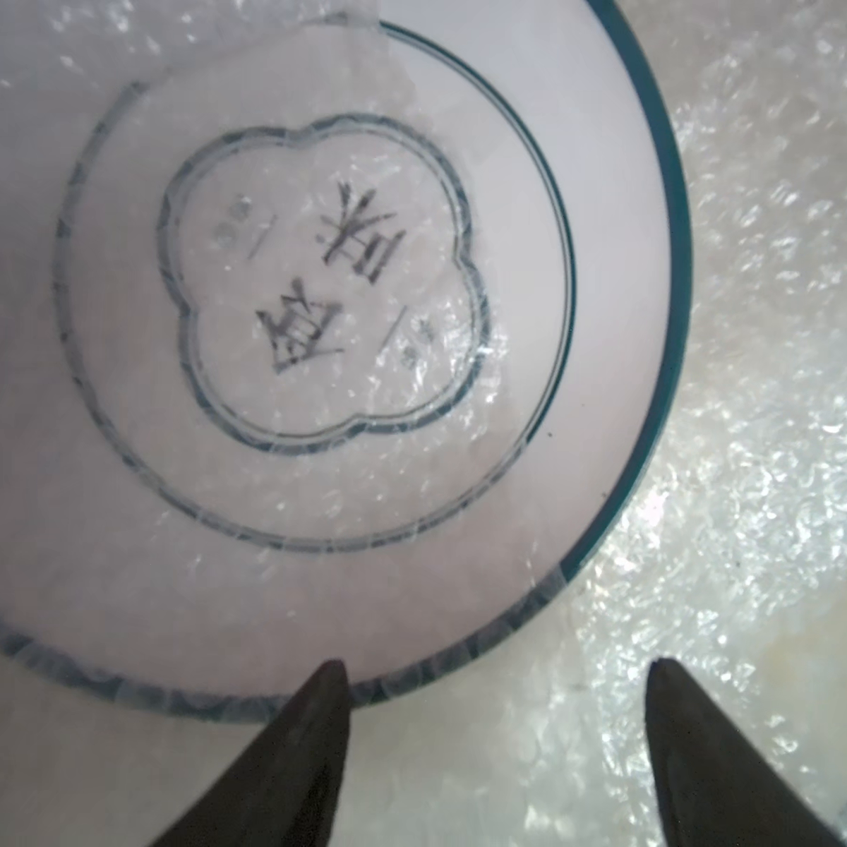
| gripper tip distance to the emblem plate at x=611, y=293 (centimeters) | 9.4 |
